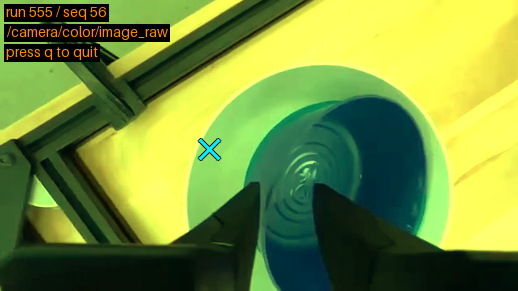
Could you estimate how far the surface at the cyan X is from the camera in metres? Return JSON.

{"result_m": 0.169}

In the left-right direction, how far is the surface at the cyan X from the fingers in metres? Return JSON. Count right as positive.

{"right_m": -0.044}

